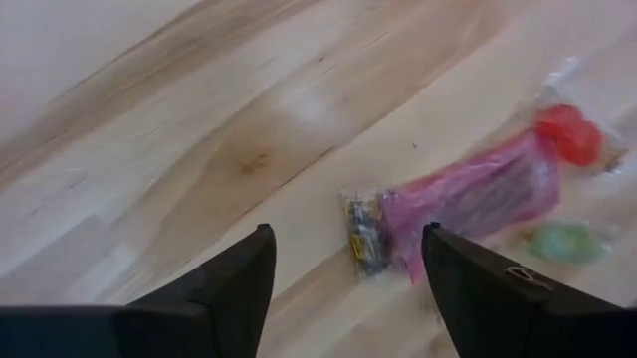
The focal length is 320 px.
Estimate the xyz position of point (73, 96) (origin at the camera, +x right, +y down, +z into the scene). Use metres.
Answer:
(-0.102, -0.035, 0.131)

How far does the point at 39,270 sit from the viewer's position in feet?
0.47

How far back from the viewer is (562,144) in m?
0.20

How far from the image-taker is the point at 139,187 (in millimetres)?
146

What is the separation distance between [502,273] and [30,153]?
0.575 ft

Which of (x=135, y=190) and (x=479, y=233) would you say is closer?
(x=135, y=190)

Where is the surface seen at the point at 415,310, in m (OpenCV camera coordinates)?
(0.059, 0.081, 0.201)

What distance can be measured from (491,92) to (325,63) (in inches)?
3.70

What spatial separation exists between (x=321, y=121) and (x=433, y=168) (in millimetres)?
69

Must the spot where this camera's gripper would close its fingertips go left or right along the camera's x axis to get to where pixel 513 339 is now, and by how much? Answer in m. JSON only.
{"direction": "right", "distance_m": 0.028}

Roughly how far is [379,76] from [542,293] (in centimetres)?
12.3

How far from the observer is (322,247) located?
17.5 cm

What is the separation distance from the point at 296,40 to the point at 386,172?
0.08 meters

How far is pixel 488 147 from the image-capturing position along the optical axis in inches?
7.23

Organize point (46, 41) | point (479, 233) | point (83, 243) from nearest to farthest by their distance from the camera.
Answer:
point (46, 41)
point (83, 243)
point (479, 233)

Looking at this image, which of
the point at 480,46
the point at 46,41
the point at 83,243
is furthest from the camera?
the point at 480,46

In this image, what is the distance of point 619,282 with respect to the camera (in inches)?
9.49

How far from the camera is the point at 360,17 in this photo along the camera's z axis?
150mm

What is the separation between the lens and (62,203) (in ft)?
0.46

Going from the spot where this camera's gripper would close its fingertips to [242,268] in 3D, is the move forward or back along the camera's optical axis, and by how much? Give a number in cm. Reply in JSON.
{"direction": "back", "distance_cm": 3.5}

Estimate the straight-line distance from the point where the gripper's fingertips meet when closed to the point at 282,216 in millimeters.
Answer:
63

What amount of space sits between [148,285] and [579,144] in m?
0.26

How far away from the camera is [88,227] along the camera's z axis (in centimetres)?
14.5

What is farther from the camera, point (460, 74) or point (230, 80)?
point (460, 74)

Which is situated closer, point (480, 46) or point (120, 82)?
point (120, 82)

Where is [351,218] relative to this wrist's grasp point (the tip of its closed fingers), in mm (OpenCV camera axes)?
(6, 1, 65)

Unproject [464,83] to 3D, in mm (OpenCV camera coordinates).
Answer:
(76, -52, 170)
